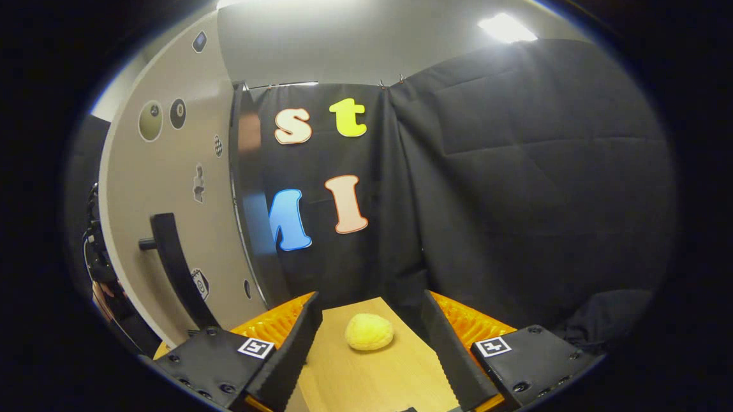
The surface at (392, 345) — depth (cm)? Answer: Its depth is about 53.5 centimeters.
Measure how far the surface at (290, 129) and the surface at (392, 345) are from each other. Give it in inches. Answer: 43.5 inches
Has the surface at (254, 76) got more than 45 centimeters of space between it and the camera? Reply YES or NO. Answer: YES
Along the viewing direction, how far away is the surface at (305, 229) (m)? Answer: Close to 0.857 meters.
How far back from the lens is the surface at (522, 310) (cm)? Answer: The depth is 52.6 centimeters.
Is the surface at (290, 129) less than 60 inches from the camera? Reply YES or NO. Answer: YES
